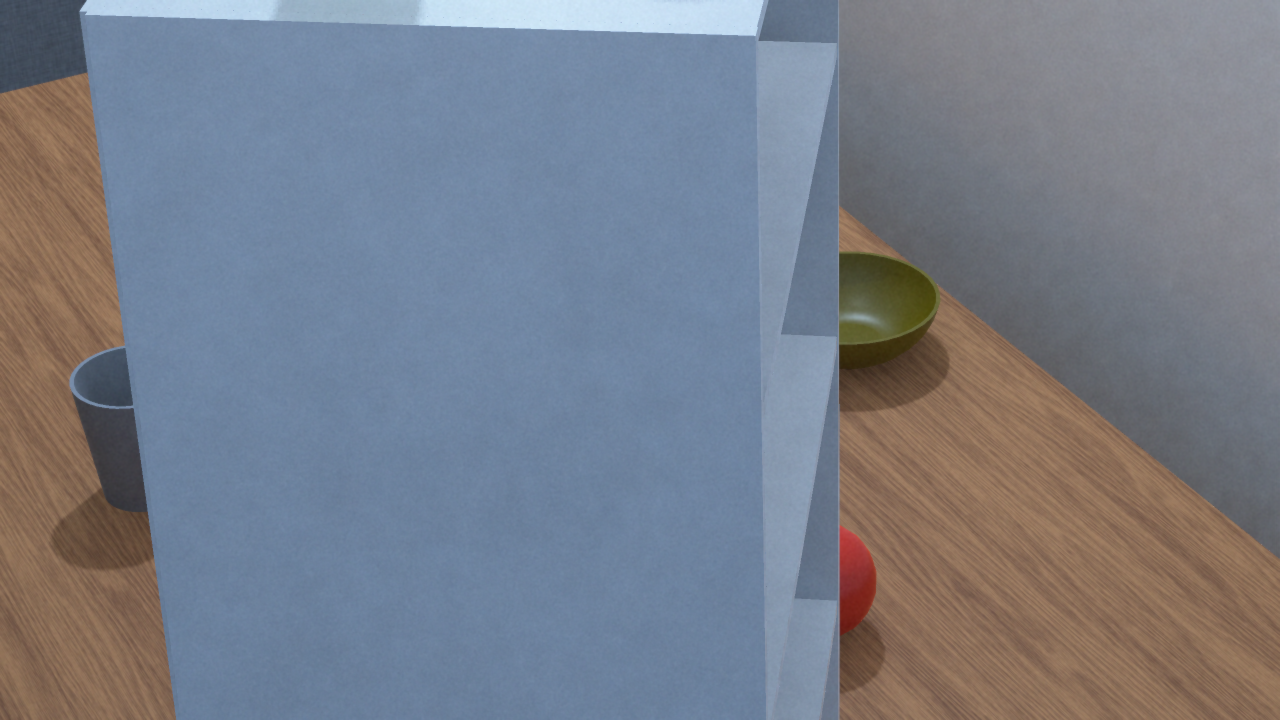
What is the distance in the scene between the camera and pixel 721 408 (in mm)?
1266

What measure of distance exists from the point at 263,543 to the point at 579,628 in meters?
0.14

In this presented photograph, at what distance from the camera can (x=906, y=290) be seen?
7.611 ft

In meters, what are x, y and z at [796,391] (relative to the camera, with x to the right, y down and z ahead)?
(0.079, 0.016, 1.602)

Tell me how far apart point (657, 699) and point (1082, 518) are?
2.661 ft

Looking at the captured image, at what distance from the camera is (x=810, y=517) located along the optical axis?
170.8 cm

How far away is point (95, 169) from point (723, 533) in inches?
54.65

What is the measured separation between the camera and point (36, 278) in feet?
7.97

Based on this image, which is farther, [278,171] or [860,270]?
[860,270]

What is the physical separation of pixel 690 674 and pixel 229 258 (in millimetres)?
265

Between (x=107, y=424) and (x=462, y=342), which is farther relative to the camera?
(x=107, y=424)

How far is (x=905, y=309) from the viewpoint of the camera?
2.31 meters

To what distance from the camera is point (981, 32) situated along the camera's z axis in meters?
2.46

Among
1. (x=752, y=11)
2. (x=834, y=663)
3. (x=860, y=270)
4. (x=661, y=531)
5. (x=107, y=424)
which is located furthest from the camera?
(x=860, y=270)

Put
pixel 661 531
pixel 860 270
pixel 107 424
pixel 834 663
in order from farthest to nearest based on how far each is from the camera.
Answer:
pixel 860 270, pixel 107 424, pixel 834 663, pixel 661 531

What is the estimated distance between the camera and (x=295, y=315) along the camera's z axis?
1272 millimetres

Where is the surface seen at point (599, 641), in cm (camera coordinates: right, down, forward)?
(-1.7, 11.9, 133.6)

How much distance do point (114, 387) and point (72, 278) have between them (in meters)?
0.28

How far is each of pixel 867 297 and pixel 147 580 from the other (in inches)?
23.05

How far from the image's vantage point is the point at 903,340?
223.8 centimetres

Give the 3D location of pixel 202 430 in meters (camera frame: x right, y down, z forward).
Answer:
(-0.181, 0.029, 1.308)

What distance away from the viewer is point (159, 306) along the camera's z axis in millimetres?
1279
